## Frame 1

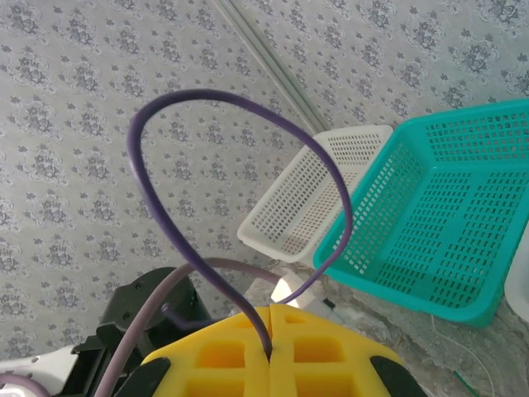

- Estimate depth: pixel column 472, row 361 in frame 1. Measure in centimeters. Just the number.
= 38.0
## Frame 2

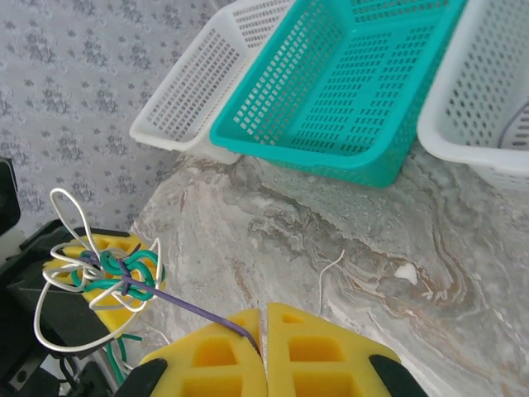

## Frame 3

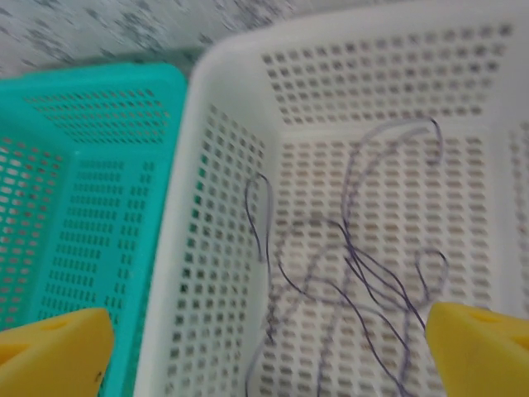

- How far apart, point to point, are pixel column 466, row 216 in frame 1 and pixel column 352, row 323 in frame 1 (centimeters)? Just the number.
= 25.2
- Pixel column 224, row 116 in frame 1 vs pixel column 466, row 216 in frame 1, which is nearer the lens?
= pixel column 466, row 216 in frame 1
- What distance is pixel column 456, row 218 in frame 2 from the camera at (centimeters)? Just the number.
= 30.7
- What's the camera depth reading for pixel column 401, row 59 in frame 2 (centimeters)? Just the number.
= 45.0
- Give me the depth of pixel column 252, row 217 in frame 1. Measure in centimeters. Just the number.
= 77.4
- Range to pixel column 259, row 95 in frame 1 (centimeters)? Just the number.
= 81.6
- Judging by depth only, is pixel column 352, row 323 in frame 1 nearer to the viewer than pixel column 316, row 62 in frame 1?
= yes
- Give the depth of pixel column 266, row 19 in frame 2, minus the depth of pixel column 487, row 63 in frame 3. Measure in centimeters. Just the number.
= 41.2
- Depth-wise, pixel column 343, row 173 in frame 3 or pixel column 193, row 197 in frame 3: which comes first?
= pixel column 193, row 197 in frame 3
